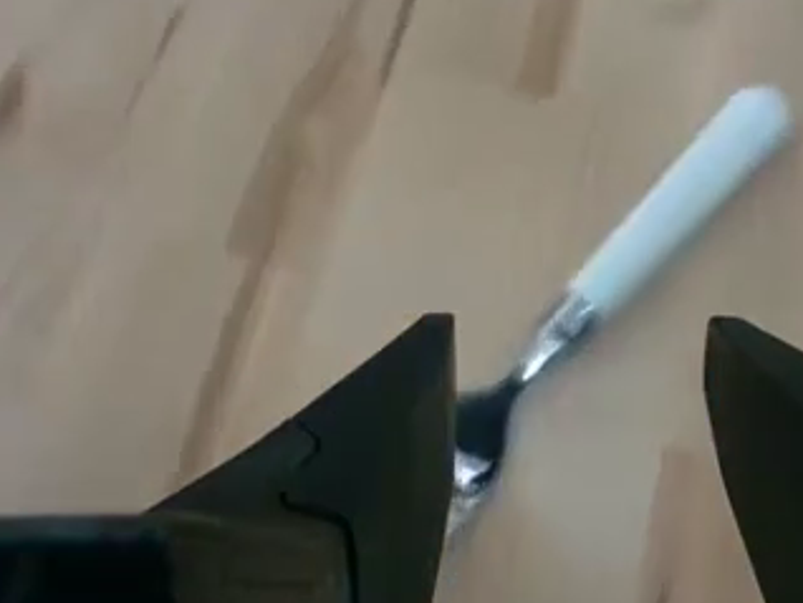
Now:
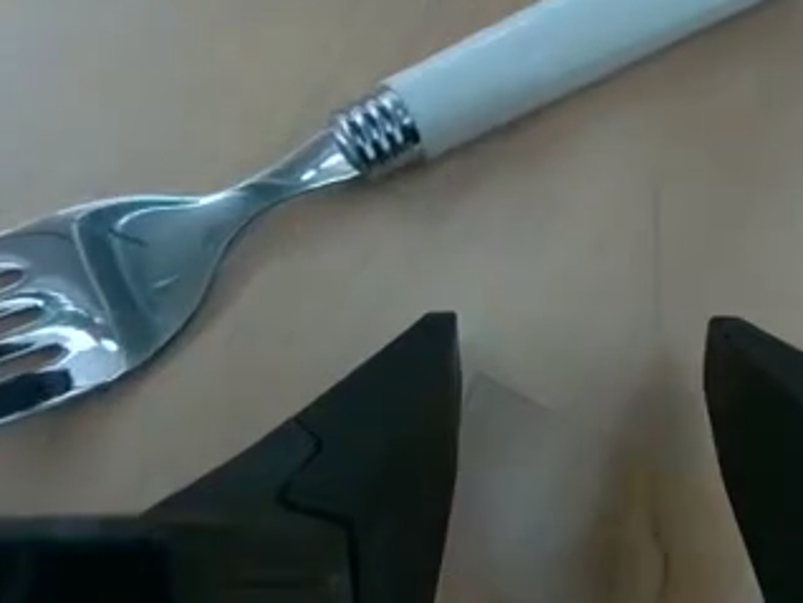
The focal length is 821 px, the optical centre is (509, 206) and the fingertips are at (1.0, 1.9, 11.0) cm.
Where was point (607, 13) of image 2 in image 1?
[678, 204]
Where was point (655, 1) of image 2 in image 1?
[702, 184]
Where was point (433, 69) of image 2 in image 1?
[591, 268]
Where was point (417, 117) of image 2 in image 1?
[592, 302]
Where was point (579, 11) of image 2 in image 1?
[662, 203]
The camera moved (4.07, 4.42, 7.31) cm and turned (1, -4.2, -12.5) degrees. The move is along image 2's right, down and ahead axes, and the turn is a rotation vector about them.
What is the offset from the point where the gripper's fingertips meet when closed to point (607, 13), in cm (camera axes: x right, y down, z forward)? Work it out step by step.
Same point in image 1: (678, 204)
Lens distortion: small
With the camera's turn undone = (678, 204) rotated by (-1, 4.2, 12.5) degrees = (736, 262)
Disparity in y = 262 − 13 = 249 px
Pixels from centre = 262 − 206 = 56 px
Depth = (focal length × move down − pixels from centre × move ahead) / disparity = (821 × 4.42 − 56 × 7.31) / 249 = (3628.82 − 409.36) / 249 = 3219.46 / 249 = 12.9 cm
Right of the camera = (x − centre x) × depth / focal length = (607 − 509) × 12.9 / 821 = 1.5 cm
Down from the camera = (y − centre y) × depth / focal length = (13 − 206) × 12.9 / 821 = -3.0 cm
From the fingertips = (right, down, depth) − fingertips = (1.5, -3.0, 12.9) − (1.0, 1.9, 11.0) = (0.5, -4.9, 1.9) cm
Is that point where the fingertips would close? no
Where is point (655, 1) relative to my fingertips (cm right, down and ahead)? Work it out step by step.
Same point in image 1: (702, 184)
Lens distortion: small
With the camera's turn undone = (702, 184) rotated by (-1, 4.2, 12.5) degrees = (765, 248)
Disparity in y = 248 − 1 = 247 px
Pixels from centre = 248 − 206 = 42 px
Depth = (focal length × move down − pixels from centre × move ahead) / disparity = (821 × 4.42 − 42 × 7.31) / 247 = (3628.82 − 307.02) / 247 = 3321.8 / 247 = 13.4 cm
Right of the camera = (x − centre x) × depth / focal length = (655 − 509) × 13.4 / 821 = 2.4 cm
Down from the camera = (y − centre y) × depth / focal length = (1 − 206) × 13.4 / 821 = -3.3 cm
From the fingertips = (right, down, depth) − fingertips = (2.4, -3.3, 13.4) − (1.0, 1.9, 11.0) = (1.4, -5.2, 2.4) cm
Is that point where the fingertips would close? no
